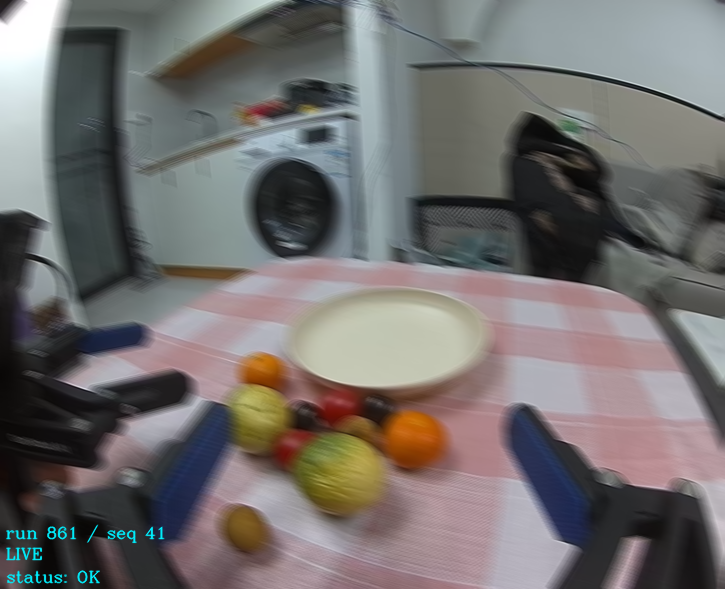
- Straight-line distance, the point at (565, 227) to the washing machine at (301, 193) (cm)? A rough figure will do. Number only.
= 122
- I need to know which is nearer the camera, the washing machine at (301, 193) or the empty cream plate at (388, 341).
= empty cream plate
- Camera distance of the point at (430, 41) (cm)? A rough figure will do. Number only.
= 139
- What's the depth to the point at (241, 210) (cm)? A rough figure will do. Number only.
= 167
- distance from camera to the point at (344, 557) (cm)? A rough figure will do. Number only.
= 13
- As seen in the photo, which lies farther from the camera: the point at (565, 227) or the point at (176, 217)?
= point at (176, 217)
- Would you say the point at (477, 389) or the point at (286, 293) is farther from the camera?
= point at (286, 293)
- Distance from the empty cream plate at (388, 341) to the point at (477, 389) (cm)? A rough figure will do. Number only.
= 11
